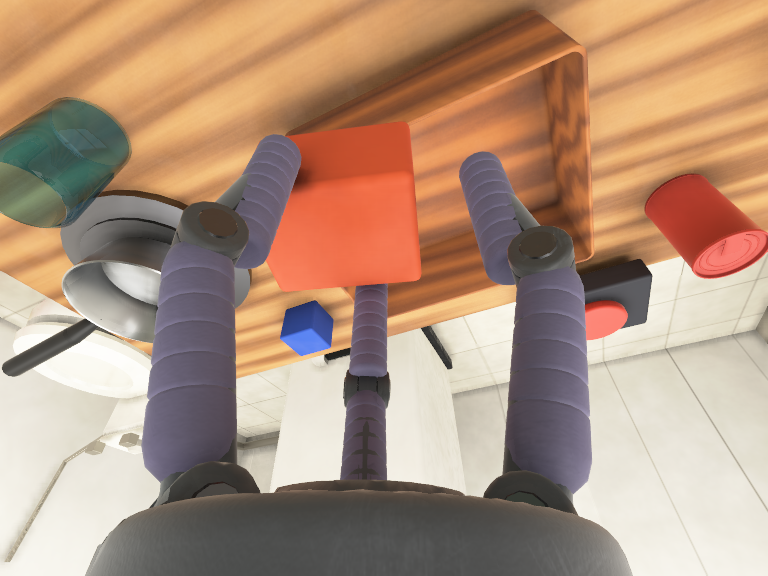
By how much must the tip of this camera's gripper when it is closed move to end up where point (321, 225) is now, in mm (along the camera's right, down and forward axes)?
(-19, 0, -1)

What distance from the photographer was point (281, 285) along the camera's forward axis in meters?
0.150

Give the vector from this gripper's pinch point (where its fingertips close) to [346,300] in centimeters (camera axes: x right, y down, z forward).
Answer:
(-4.9, 3.9, 36.7)

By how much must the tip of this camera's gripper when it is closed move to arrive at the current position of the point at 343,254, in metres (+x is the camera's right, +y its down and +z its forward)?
(-0.013, 0.009, 0.009)

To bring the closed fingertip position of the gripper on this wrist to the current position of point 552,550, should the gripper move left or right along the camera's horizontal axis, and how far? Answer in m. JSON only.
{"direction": "right", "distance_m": 0.019}

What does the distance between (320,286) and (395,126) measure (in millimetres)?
68

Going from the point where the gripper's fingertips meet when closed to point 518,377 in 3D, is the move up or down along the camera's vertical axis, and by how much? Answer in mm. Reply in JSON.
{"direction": "down", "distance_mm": 39}

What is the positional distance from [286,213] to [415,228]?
4.5cm

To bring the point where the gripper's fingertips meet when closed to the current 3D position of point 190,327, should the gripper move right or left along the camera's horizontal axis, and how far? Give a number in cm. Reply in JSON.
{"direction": "left", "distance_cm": 3.1}

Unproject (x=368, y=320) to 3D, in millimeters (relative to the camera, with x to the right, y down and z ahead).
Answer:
(-6, 12, 140)

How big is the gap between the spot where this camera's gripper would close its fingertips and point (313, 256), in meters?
0.028

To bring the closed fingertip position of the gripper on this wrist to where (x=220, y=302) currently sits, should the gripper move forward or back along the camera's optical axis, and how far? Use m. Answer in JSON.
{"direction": "back", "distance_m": 0.058}

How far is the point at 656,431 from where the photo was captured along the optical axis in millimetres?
1743

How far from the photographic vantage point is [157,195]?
0.367 meters

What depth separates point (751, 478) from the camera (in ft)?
4.963

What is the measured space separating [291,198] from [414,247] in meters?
0.046

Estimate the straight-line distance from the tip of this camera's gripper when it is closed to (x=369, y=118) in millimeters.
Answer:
165

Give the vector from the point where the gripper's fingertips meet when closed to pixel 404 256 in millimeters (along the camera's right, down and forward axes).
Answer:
(10, 10, 9)

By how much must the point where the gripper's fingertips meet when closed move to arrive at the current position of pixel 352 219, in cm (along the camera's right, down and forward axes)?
(-0.8, -0.1, -0.3)

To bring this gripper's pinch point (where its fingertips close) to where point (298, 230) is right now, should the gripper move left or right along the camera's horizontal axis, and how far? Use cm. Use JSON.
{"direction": "left", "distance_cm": 2.8}
